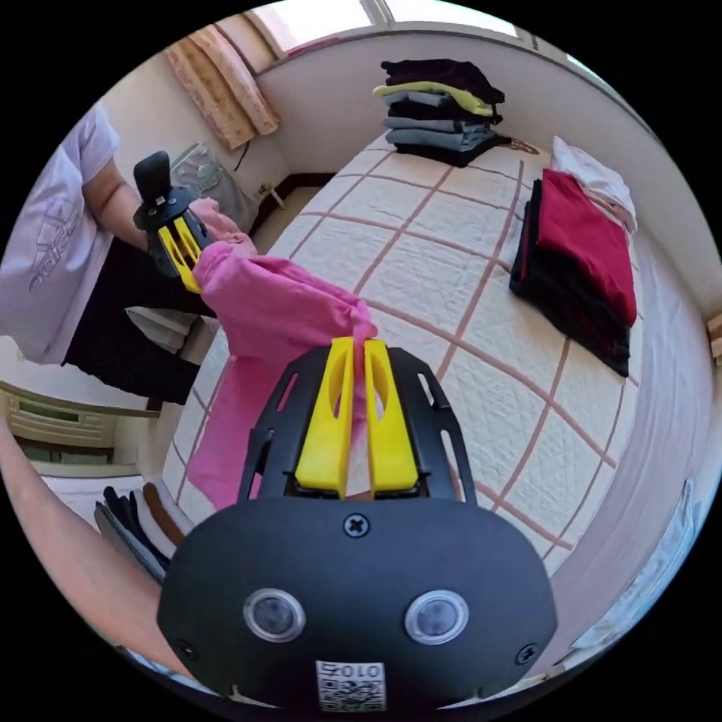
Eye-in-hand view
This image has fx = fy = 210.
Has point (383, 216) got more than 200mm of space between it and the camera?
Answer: yep
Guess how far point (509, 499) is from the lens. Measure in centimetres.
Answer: about 23.4cm
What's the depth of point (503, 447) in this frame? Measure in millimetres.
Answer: about 253mm
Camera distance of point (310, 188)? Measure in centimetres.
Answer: about 133.5cm
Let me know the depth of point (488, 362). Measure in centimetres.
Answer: about 28.0cm
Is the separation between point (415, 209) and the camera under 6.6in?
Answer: nope
